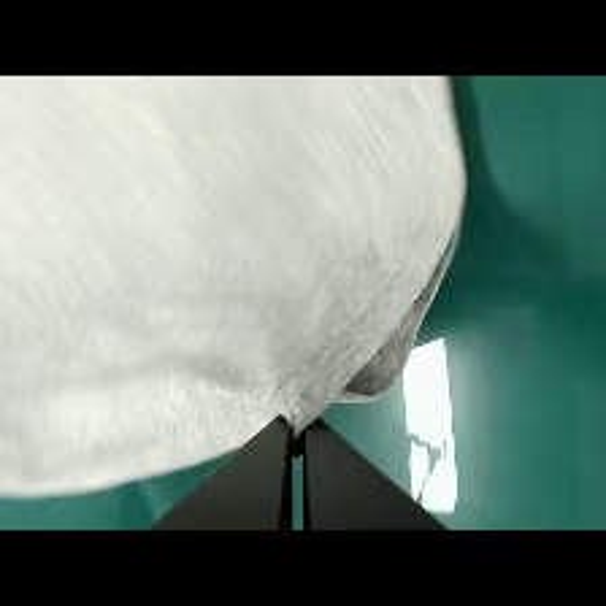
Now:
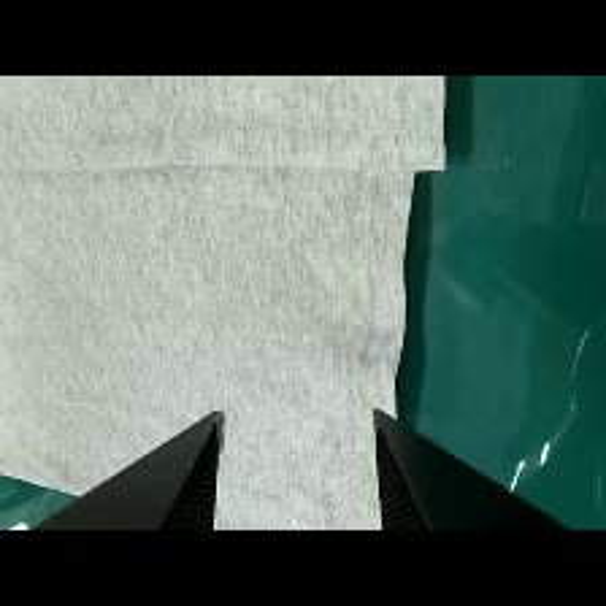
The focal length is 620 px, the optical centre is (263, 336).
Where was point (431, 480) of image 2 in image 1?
on the gripper
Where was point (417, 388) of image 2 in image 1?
moved
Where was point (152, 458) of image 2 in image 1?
on the gripper
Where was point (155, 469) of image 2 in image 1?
on the gripper
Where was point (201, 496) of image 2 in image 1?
on the gripper
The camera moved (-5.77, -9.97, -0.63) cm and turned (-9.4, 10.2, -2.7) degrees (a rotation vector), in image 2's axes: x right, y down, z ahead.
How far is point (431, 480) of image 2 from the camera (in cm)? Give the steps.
Match in image 1: it moves with the camera, so can't triangulate
Estimated depth: about 12.1 cm
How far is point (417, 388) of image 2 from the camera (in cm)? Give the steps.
Match in image 1: it moved, so can't triangulate
Estimated depth: about 25.4 cm
